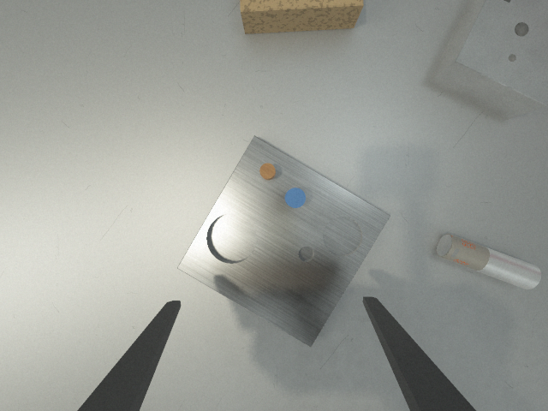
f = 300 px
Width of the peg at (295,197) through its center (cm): 1.3
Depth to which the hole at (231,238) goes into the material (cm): 0.9
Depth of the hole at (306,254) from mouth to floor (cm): 0.7
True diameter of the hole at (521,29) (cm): 0.9
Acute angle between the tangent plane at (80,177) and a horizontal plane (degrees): 0
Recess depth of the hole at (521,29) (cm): 0.8
